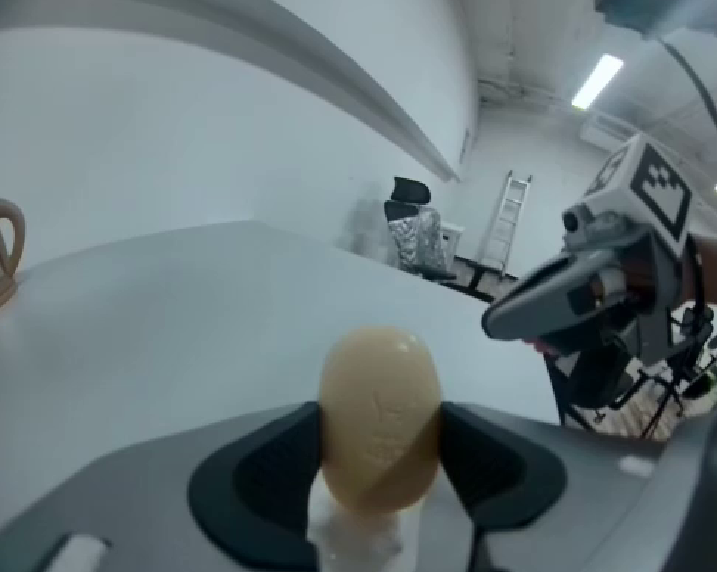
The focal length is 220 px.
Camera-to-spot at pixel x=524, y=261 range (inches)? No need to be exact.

121

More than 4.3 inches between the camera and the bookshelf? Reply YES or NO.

can't see any bookshelf

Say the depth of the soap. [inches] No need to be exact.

3

